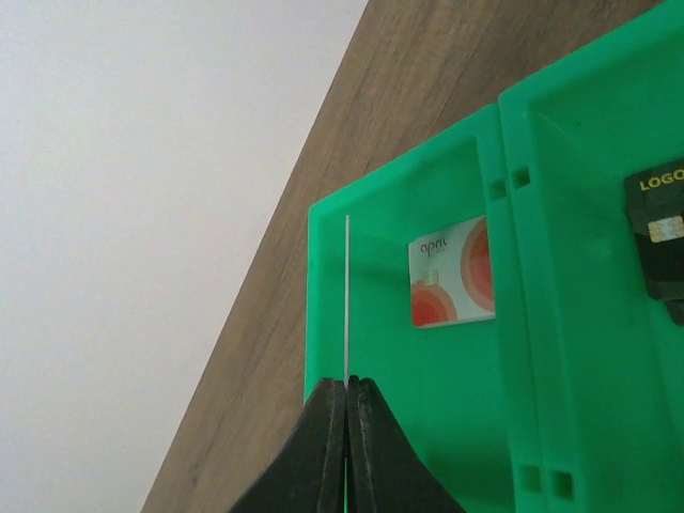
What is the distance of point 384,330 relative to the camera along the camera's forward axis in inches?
9.36

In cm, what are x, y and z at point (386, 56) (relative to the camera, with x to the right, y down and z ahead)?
(3.9, -16.8, 34.9)

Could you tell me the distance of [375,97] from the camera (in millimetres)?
350

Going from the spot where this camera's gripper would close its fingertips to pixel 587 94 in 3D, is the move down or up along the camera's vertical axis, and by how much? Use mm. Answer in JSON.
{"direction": "up", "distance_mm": 86}

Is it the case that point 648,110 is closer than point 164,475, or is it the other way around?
point 648,110

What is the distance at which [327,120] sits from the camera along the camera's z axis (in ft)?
1.33

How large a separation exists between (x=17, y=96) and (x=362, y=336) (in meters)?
0.32

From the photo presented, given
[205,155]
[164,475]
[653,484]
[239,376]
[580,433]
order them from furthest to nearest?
[164,475], [239,376], [205,155], [653,484], [580,433]

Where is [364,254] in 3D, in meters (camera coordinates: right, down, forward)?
(0.015, -0.001, 0.242)

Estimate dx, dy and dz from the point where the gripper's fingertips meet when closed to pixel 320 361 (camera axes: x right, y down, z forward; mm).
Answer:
(-11, 18, 112)

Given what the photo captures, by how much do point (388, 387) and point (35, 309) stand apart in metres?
0.37

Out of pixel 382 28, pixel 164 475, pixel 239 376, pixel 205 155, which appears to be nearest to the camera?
pixel 382 28

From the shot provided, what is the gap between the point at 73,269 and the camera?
0.40m

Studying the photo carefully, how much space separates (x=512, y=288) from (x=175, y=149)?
1.132ft

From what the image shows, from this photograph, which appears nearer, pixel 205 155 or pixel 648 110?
pixel 648 110

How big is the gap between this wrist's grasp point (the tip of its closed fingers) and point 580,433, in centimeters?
6.5

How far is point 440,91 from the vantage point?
0.941 feet

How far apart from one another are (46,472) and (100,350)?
19.8 centimetres

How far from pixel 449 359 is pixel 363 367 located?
0.05 m

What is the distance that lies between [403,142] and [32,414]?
0.49 meters

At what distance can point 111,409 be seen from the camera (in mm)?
502

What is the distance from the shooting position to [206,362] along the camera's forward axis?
20.85 inches

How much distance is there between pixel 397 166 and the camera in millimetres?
192

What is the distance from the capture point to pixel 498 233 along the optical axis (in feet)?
0.46

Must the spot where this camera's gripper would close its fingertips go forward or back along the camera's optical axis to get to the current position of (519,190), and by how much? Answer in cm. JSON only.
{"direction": "forward", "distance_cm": 4.0}

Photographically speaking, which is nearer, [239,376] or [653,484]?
[653,484]

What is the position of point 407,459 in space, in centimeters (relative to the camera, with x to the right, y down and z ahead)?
(1.0, 3.0, 6.1)
